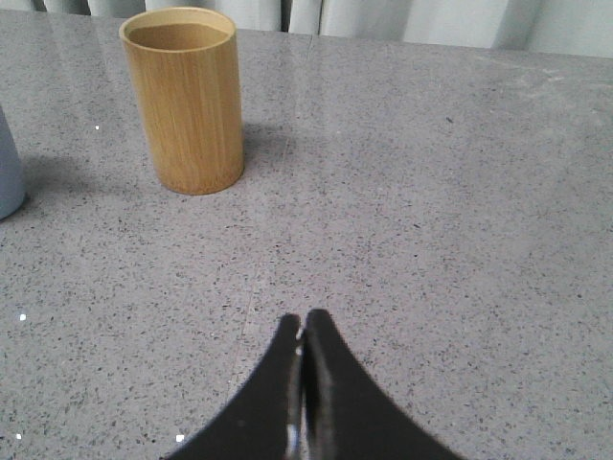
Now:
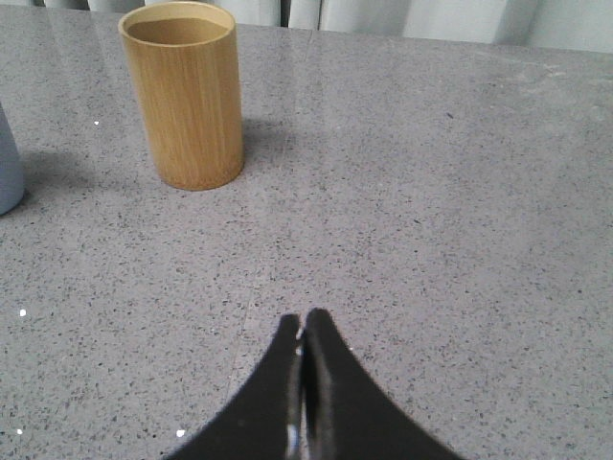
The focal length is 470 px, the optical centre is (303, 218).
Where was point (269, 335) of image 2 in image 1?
[269, 340]
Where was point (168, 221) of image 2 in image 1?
[168, 226]
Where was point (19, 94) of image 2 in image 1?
[20, 99]
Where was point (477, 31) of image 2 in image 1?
[477, 36]
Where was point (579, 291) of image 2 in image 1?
[579, 296]
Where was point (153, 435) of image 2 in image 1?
[152, 440]
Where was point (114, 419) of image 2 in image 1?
[113, 424]
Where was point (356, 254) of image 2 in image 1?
[356, 258]
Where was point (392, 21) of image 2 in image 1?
[392, 26]
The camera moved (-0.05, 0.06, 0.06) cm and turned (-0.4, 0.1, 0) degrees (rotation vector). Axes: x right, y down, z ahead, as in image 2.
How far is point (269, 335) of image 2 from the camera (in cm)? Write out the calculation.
Match in image 1: (269, 340)
Lens distortion: small
Corrected for the turn = (269, 340) rotated by (0.4, -0.1, 0) degrees = (268, 337)
Disparity in y = 337 - 335 = 2 px, too small to triangulate
Depth: about 30.8 cm
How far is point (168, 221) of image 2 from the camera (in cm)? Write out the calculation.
Match in image 1: (168, 226)
Lens distortion: small
Corrected for the turn = (168, 226) rotated by (0.4, -0.1, 0) degrees = (167, 223)
Disparity in y = 223 - 221 = 2 px, too small to triangulate
Depth: about 37.6 cm
